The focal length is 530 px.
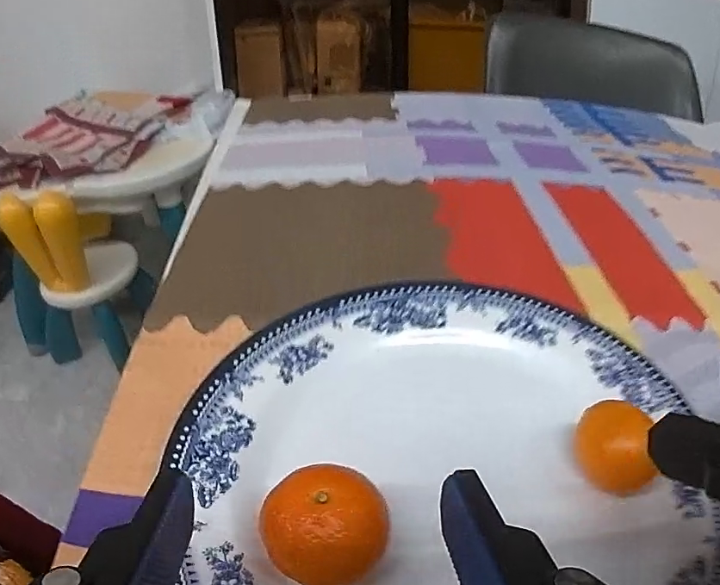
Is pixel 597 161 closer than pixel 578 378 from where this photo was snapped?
No

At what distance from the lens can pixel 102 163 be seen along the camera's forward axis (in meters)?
1.086

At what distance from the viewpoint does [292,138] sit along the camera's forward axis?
19.19 inches

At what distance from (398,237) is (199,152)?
905 mm

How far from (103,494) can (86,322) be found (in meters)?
1.404

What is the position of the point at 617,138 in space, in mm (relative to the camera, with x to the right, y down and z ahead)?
(289, -177, 528)

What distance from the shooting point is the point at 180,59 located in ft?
4.649

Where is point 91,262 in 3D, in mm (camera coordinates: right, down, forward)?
(-655, -86, 1185)

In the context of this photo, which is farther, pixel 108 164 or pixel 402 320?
pixel 108 164

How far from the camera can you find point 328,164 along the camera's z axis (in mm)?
430

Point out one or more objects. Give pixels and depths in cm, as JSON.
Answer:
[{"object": "mandarin", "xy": [325, 525], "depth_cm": 14.0}, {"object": "blue-and-white plate", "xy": [409, 353], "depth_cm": 23.9}]

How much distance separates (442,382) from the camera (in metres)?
0.226

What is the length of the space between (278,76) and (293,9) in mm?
185

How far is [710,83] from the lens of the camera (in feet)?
3.515

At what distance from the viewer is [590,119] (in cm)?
57.3

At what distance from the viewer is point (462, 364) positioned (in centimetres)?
23.4

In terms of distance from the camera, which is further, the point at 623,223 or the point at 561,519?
the point at 623,223

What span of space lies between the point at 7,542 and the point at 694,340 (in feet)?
1.505
